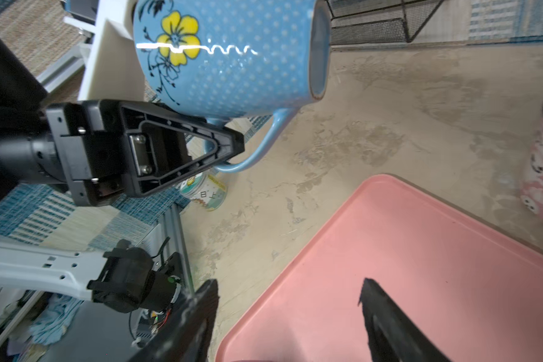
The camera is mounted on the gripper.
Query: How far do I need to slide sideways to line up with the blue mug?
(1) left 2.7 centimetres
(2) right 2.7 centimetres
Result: 1
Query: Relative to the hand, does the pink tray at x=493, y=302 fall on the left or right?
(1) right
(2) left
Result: 1
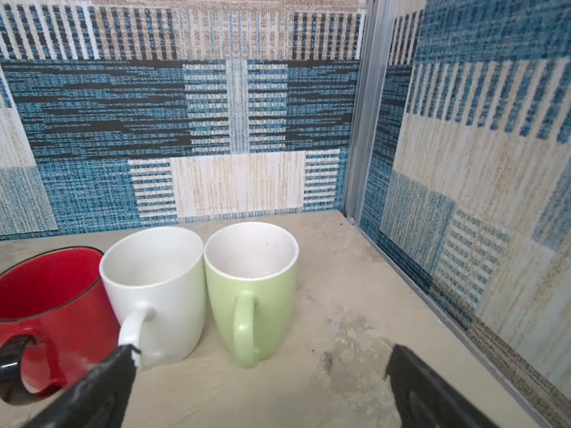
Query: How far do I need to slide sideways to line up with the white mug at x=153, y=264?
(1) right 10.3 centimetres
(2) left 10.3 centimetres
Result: 2
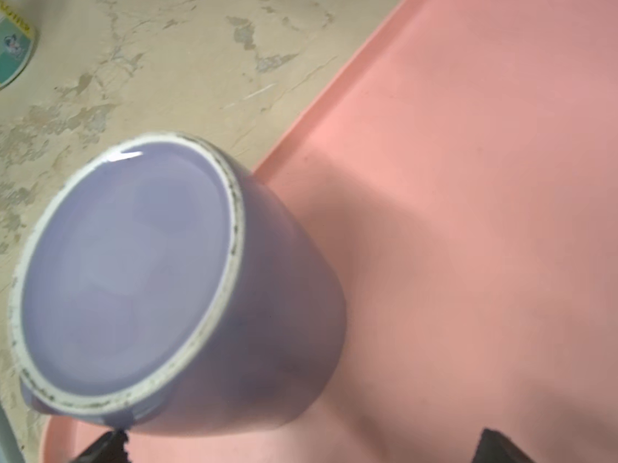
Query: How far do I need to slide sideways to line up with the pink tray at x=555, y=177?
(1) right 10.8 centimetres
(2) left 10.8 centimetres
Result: 1
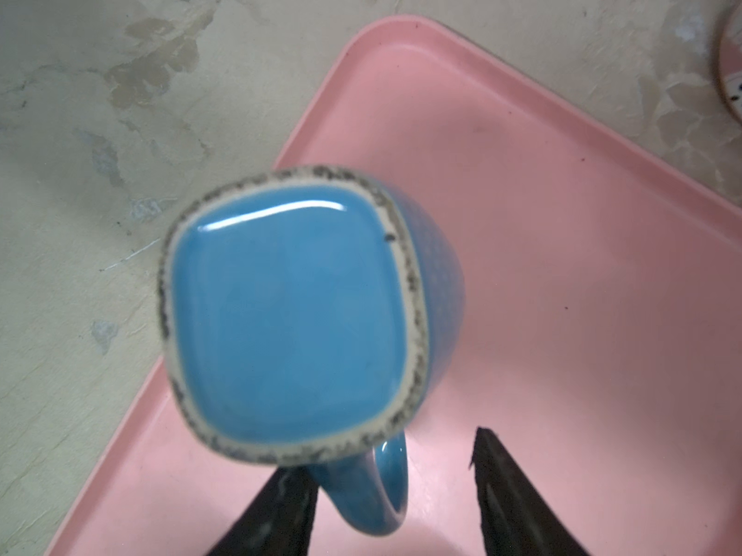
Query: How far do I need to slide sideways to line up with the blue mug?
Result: Left 1.5 centimetres.
